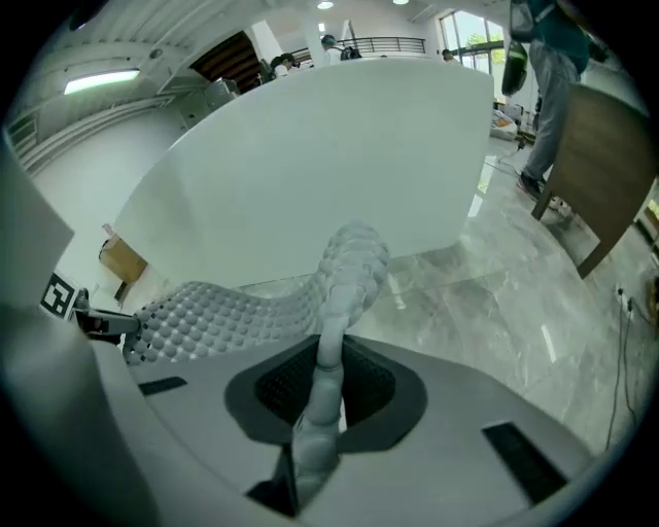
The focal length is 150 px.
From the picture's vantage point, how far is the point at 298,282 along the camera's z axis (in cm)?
62.5

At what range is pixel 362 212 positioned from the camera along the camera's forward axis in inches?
18.76
